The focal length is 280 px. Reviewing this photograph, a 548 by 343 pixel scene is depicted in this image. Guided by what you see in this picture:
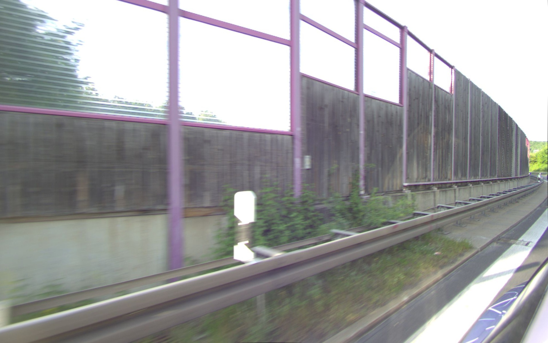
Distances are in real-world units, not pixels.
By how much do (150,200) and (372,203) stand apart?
3592mm

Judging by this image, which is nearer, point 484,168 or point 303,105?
point 303,105

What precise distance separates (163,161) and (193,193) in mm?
569

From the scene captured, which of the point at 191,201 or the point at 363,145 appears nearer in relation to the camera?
the point at 191,201

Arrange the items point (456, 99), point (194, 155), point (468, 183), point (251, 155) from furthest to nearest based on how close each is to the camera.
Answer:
point (468, 183), point (456, 99), point (251, 155), point (194, 155)

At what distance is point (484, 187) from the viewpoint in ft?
40.6

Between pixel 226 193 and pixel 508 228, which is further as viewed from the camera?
pixel 508 228

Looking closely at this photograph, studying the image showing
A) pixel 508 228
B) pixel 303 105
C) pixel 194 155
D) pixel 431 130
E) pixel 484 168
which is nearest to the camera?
pixel 194 155

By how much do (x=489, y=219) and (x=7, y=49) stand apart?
35.1 feet

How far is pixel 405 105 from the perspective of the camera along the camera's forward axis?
736 centimetres

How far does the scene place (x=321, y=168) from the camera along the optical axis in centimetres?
519

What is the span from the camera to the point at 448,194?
9128 millimetres

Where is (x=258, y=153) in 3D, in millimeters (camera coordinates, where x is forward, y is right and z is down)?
(4425, -191, -214)

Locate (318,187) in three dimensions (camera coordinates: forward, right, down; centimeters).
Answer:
(512, 87, 34)

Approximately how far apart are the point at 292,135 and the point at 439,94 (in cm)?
669

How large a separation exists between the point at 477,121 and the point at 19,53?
47.6 ft

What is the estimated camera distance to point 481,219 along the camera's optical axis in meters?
8.01

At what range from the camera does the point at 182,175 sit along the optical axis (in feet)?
12.8

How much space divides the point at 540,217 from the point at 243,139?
34.4 ft

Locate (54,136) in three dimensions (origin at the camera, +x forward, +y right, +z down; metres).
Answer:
(3.18, -2.42, -0.35)

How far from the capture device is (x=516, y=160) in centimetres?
1978

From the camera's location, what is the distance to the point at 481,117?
1230 centimetres

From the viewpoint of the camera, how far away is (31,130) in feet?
10.1
